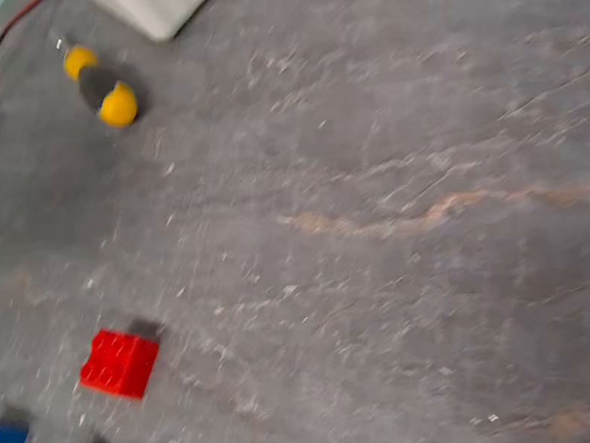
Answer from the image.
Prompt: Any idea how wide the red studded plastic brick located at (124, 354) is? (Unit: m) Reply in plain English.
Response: To grasp the red studded plastic brick located at (124, 354), the gripper must open about 0.035 meters.

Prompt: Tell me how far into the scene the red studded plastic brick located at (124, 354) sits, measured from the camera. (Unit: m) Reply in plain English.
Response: From the viewpoint of this photo, the red studded plastic brick located at (124, 354) is 0.284 meters away.

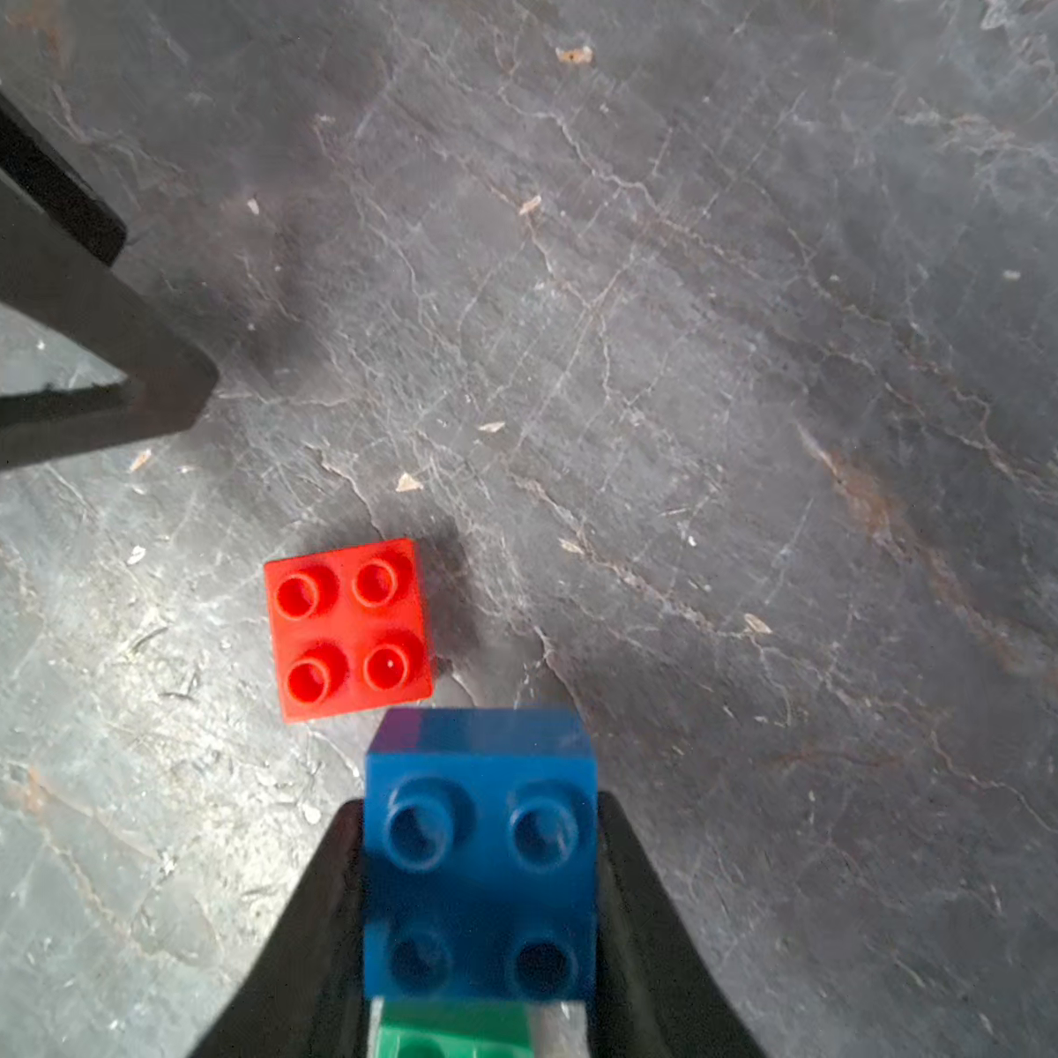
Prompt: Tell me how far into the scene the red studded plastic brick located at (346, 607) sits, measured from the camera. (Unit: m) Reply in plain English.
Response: From the viewpoint of this photo, the red studded plastic brick located at (346, 607) is 0.125 meters away.

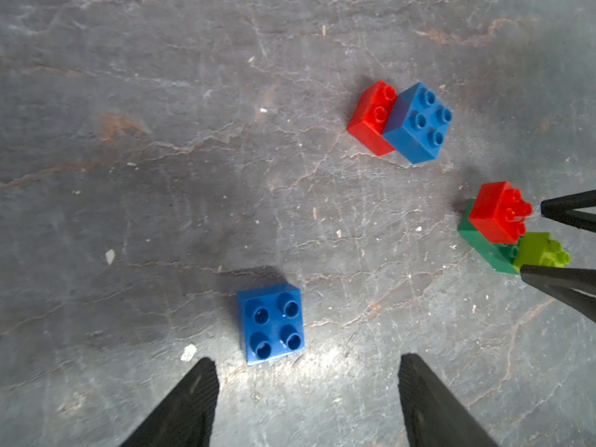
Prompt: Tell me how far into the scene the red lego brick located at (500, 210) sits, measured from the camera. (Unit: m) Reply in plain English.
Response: From the viewpoint of this photo, the red lego brick located at (500, 210) is 0.196 meters away.

